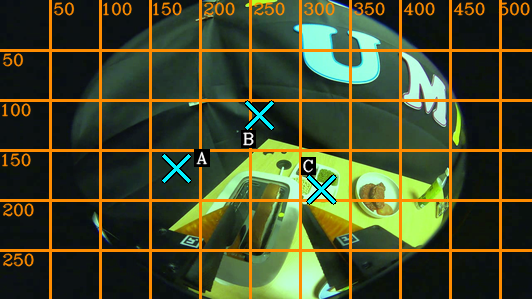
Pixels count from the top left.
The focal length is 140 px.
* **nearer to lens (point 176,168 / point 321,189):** Point 321,189.
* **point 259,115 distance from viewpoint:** 25.3 inches.
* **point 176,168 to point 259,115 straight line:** 20.4 inches.
